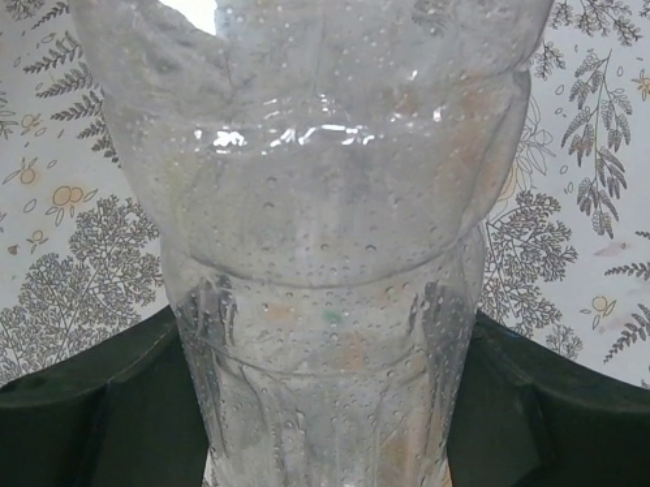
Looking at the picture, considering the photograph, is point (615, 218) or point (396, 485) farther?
point (615, 218)

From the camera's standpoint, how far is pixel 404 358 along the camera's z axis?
0.238ft

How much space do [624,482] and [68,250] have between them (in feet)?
0.893

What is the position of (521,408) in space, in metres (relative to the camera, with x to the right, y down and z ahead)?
(0.030, 0.025, 0.077)

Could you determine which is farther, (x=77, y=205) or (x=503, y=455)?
(x=77, y=205)

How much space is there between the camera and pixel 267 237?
0.068 metres

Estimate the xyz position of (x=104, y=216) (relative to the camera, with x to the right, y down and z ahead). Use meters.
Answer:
(-0.117, -0.014, 0.272)

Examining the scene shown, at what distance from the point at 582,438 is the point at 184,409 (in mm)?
79

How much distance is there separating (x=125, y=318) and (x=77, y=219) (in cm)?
6.1

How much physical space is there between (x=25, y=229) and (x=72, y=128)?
6.2 cm

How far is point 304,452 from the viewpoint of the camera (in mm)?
76

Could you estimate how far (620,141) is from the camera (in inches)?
10.66

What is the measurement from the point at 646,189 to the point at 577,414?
25.1 cm

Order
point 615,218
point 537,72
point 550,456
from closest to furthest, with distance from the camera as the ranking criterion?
1. point 550,456
2. point 615,218
3. point 537,72

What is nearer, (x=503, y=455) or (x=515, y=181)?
(x=503, y=455)

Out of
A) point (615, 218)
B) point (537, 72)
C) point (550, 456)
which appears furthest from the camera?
point (537, 72)

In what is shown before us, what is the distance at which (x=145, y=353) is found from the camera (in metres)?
0.092

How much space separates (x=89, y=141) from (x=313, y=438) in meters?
0.259

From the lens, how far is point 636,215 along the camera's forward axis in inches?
10.27

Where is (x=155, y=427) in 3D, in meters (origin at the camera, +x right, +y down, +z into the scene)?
(-0.030, 0.033, 0.092)

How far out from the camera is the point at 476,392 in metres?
0.102

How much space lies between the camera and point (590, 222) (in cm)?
26.1

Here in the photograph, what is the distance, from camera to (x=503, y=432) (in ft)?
0.281
